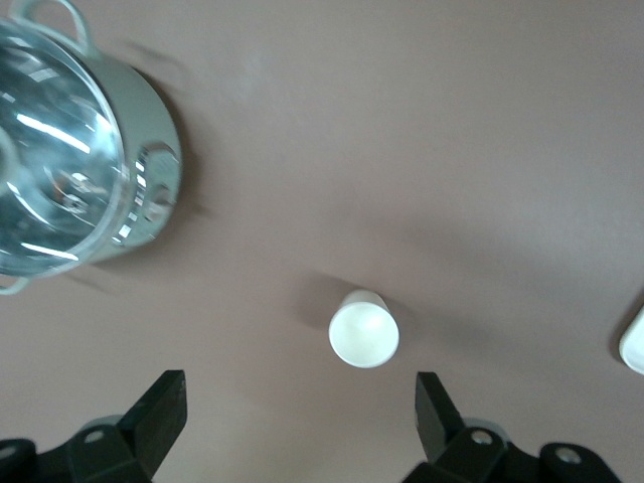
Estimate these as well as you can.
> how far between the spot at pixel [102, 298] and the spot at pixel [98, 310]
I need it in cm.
Looks like 2.0cm.
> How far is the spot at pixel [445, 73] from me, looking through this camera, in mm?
450mm, roughly.
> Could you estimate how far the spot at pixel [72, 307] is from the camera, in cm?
Maybe 55.4cm.
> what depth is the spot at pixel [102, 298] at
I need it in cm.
It's about 54.7cm away.
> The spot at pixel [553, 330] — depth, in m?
Roughly 0.503m.
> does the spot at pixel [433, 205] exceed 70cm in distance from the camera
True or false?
False
